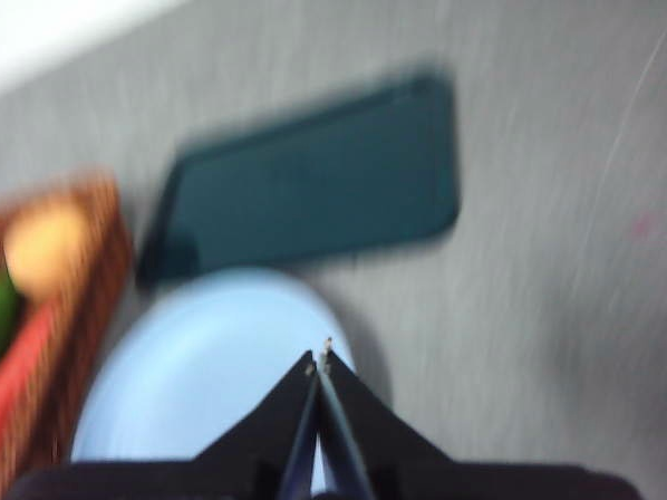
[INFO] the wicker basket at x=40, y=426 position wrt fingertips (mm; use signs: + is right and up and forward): -183, -146, 167
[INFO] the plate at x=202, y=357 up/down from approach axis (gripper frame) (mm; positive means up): -115
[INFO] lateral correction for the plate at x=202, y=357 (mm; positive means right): -82
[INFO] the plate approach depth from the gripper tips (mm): 202
